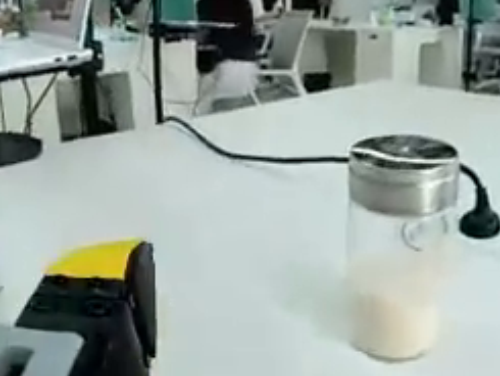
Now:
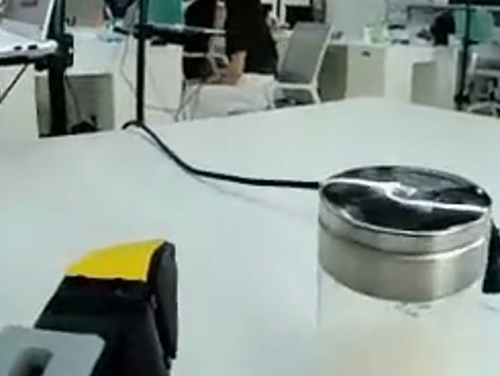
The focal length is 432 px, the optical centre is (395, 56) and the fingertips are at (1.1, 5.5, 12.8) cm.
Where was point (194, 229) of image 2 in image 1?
[235, 204]
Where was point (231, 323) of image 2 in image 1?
[276, 270]
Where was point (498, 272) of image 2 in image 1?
[487, 222]
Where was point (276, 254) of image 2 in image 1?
[308, 217]
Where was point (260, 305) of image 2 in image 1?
[296, 256]
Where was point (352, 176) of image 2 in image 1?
[367, 144]
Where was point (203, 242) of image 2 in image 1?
[243, 213]
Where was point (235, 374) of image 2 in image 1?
[282, 306]
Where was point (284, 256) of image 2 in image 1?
[315, 218]
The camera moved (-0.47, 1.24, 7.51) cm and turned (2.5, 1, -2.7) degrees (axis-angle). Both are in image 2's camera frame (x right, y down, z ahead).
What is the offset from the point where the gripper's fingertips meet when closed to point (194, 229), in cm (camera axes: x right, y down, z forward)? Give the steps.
In image 1: (235, 204)
Lens distortion: too large to triangulate
Estimated depth ~ 30.3 cm
Right of the camera ~ -16.2 cm
Down from the camera ~ 14.1 cm
From the fingertips = (right, down, depth) - fingertips = (-16.2, 14.1, 30.3) - (1.1, 5.5, 12.8) = (-17.3, 8.6, 17.5) cm
Between the fingers? no
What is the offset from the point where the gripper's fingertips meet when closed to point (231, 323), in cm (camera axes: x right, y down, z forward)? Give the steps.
In image 1: (276, 270)
Lens distortion: too large to triangulate
Estimated depth ~ 19.9 cm
Right of the camera ~ -9.3 cm
Down from the camera ~ 15.3 cm
From the fingertips = (right, down, depth) - fingertips = (-9.3, 15.3, 19.9) - (1.1, 5.5, 12.8) = (-10.4, 9.8, 7.1) cm
Between the fingers? no
